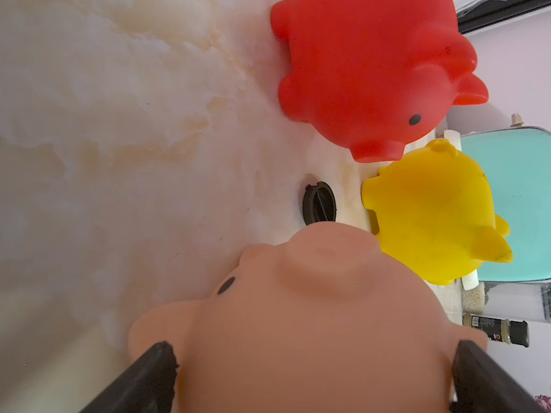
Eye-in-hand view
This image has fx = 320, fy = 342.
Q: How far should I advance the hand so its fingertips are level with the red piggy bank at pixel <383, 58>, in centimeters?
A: 10.8 cm.
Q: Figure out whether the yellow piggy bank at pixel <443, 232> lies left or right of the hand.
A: Right.
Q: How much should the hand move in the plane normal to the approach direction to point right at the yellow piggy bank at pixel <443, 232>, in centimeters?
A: 10.9 cm to the right, then 6.3 cm down.
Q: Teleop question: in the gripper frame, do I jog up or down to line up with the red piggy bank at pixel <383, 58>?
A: Up.
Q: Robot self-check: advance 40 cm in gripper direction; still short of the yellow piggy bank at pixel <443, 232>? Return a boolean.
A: False
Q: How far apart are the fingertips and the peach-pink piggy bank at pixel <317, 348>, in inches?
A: 0.5 in.
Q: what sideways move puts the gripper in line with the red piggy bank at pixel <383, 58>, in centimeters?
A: 3.8 cm to the right.
